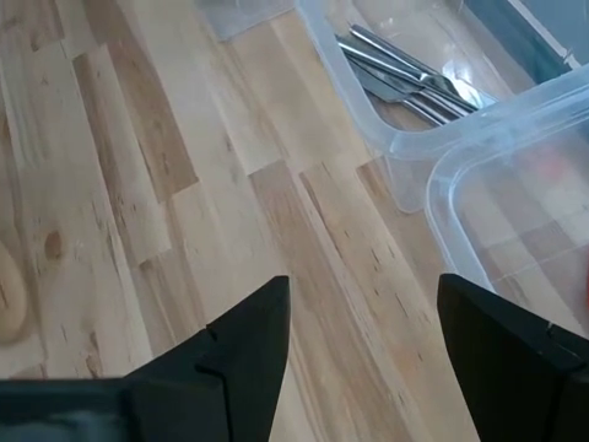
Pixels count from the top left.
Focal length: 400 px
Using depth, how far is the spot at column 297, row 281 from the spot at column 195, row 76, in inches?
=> 10.1 inches
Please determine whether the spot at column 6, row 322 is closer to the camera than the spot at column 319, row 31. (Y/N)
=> N
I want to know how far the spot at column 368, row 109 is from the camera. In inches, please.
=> 8.0 inches
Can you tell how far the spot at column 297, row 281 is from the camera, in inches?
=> 13.2 inches
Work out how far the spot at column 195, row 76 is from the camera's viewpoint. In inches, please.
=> 17.3 inches
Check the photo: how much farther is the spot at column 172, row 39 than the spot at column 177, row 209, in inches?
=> 3.2 inches
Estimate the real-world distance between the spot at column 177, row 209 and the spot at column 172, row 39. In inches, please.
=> 8.4 inches
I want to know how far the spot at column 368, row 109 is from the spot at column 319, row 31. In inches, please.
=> 2.6 inches
